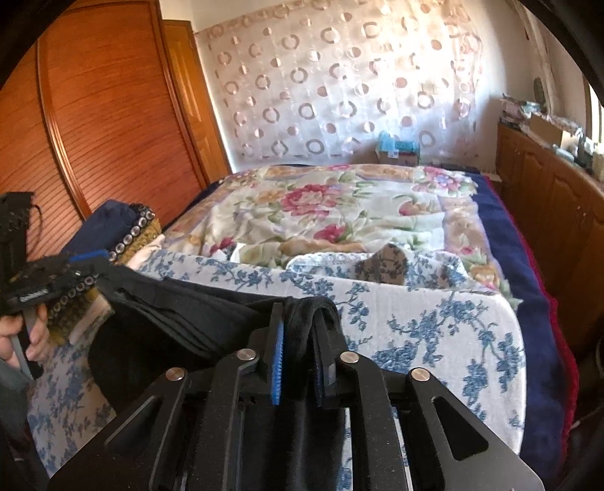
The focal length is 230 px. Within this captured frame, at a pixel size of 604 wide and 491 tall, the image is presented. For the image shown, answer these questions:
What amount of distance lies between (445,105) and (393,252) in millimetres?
1520

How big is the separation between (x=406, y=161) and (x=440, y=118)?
476 mm

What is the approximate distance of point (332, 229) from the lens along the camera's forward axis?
0.75 metres

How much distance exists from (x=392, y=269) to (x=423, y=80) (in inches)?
61.70

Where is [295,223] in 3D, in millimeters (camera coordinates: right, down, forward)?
(-2, -95, 825)

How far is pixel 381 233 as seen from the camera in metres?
0.68

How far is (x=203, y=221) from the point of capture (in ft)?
3.10

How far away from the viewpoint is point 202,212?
101.0cm

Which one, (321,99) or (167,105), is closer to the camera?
(167,105)

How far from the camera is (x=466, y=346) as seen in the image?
13.6 cm

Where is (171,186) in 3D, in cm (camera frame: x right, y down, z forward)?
(-63.6, -32.6, 103.8)

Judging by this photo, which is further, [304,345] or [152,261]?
[152,261]

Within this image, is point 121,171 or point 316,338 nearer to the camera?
point 316,338

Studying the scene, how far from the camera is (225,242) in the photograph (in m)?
0.82

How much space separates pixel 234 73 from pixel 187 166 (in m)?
1.13

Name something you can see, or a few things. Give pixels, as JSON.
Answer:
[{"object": "garment", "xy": [188, 321]}, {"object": "wardrobe", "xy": [95, 113]}]

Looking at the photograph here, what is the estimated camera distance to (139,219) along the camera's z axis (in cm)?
31.7

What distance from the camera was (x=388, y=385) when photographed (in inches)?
2.55
